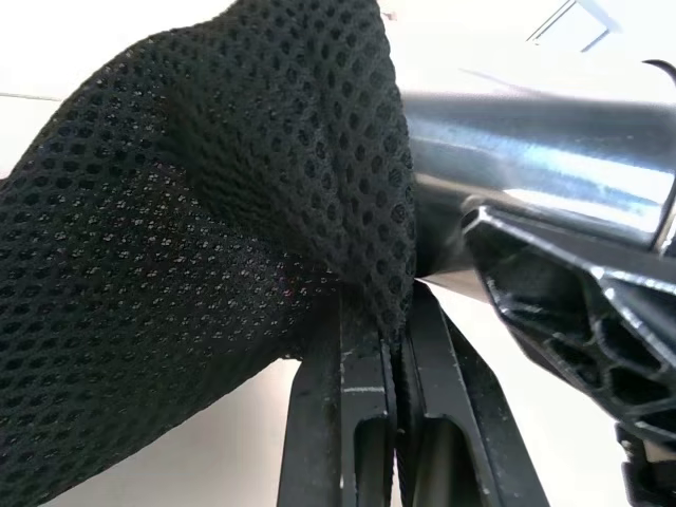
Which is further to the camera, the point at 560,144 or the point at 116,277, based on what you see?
the point at 116,277

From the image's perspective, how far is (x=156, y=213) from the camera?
0.10 m

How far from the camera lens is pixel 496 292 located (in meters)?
0.07

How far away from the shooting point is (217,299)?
0.338 feet

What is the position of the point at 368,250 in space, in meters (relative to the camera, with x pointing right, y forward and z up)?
(0.005, 0.069, 0.001)

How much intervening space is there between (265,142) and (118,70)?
0.05m

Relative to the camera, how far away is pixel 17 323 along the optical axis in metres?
0.09

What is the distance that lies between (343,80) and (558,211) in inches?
1.67

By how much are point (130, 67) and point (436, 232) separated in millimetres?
78

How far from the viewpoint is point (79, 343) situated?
0.10 metres

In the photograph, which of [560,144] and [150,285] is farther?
[150,285]

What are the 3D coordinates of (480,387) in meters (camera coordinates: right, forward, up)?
(0.021, 0.063, -0.020)

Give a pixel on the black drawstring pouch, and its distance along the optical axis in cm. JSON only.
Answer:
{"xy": [190, 264], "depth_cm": 10.1}

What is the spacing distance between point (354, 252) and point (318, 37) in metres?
0.04

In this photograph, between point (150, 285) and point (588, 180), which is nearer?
point (588, 180)

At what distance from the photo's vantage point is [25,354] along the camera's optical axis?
0.09m

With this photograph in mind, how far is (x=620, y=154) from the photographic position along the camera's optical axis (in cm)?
7.1

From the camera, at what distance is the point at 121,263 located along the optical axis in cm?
9.9
